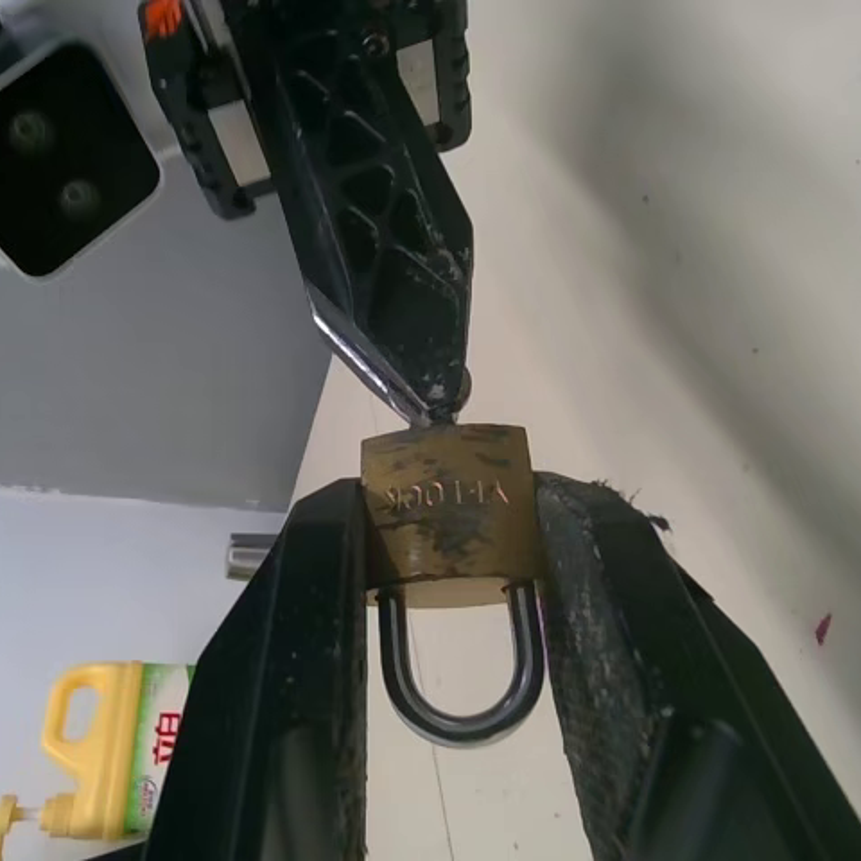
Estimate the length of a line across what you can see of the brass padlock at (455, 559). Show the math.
Actual size ≈ 4.1 cm
Opposite edges: (450, 425), (462, 742)
Apparent size = sqrt((462 - 450)^2 + (742 - 425)^2) = 317 px
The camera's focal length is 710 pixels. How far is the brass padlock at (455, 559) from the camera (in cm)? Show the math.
Depth = focal length * actual size / apparent size = 710 * 4.1 / 317 = 9.2 cm
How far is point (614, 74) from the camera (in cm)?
23.8
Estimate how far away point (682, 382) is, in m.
0.188
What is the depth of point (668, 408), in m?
0.193
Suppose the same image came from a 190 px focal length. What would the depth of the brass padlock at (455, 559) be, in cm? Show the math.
Depth = focal length * actual size / apparent size = 190 * 4.1 / 317 = 2.5 cm
